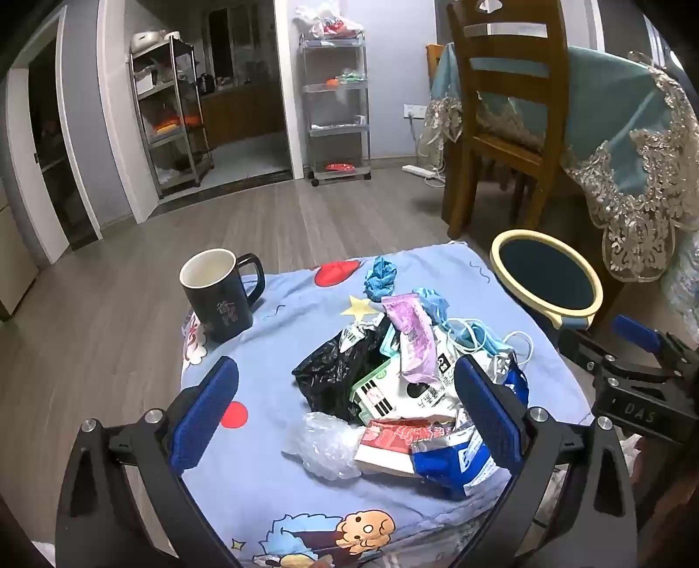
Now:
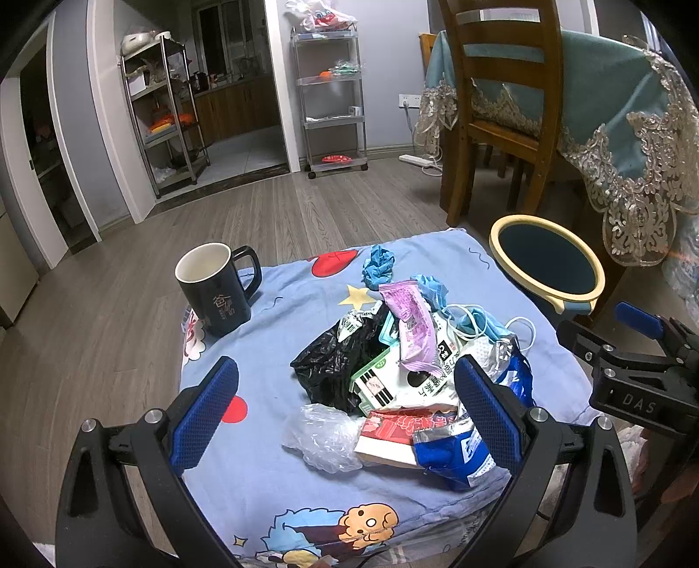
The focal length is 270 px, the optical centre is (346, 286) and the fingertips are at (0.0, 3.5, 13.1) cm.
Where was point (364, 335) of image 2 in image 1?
[366, 347]
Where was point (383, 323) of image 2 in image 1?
[385, 335]
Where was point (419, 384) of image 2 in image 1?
[418, 395]
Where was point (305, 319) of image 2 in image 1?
[307, 328]
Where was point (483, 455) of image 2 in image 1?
[480, 464]
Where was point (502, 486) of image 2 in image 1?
[497, 494]
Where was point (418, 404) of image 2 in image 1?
[417, 415]
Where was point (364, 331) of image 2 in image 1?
[366, 343]
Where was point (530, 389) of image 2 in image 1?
[526, 402]
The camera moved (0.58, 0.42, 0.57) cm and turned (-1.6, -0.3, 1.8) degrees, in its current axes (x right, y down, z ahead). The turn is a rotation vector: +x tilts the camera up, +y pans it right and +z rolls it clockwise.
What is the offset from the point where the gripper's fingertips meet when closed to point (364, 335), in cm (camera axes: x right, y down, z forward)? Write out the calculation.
In image 1: (366, 347)
Lens distortion: small
Corrected for the turn = (366, 347) rotated by (1.6, 0.3, -1.8) degrees = (369, 338)
Shift in x = 369 − 364 = 5 px, too small to triangulate
Depth ≈ 26.8 cm
Right of the camera = (x − centre x) × depth ÷ focal length = (364 − 346) × 26.8 ÷ 270 = 1.8 cm
Down from the camera = (y − centre y) × depth ÷ focal length = (335 − 286) × 26.8 ÷ 270 = 4.9 cm
From the fingertips = (right, down, depth) − fingertips = (1.8, 4.9, 26.8) − (0.0, 3.5, 13.1) = (1.8, 1.4, 13.7) cm
Is that point where the fingertips would close? no
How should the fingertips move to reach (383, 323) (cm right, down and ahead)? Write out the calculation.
In image 1: (385, 335)
Lens distortion: small
Corrected for the turn = (385, 335) rotated by (1.6, 0.3, -1.8) degrees = (388, 326)
Shift in x = 388 − 383 = 5 px, too small to triangulate
Depth ≈ 29.6 cm
Right of the camera ≈ 4.1 cm
Down from the camera ≈ 4.2 cm
From the fingertips = (right, down, depth) − fingertips = (4.1, 4.2, 29.6) − (0.0, 3.5, 13.1) = (4.1, 0.7, 16.5) cm
Is that point where the fingertips would close? no
